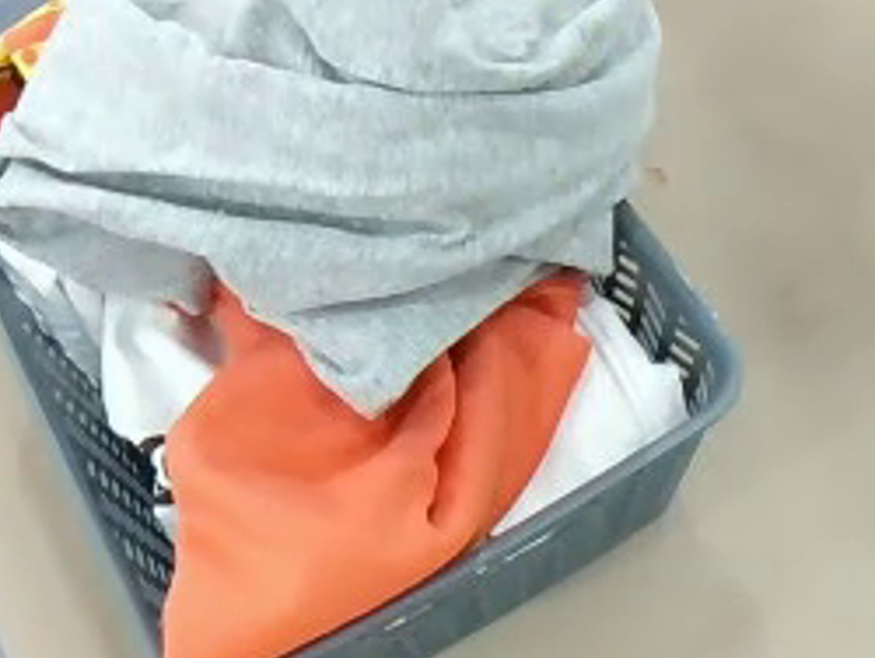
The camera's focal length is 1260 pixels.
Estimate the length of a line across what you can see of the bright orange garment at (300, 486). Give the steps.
Actual span ≈ 12.3 cm
Edge pixels: (174, 491), (531, 477)
Span in the image = √((531 − 174)² + (491 − 477)²) = 357 px
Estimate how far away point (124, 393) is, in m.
0.452
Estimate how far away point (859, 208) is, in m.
0.560
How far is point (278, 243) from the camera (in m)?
0.379
